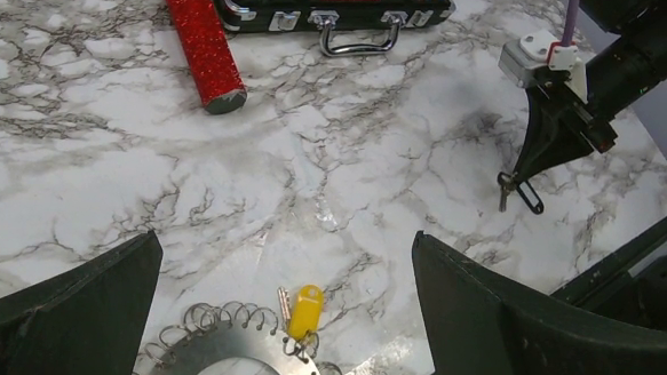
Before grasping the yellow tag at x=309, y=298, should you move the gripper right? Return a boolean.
True
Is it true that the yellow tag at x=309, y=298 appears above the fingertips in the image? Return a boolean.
False.
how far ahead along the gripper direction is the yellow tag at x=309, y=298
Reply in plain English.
The approach depth from the fingertips to the yellow tag at x=309, y=298 is about 8.1 cm.
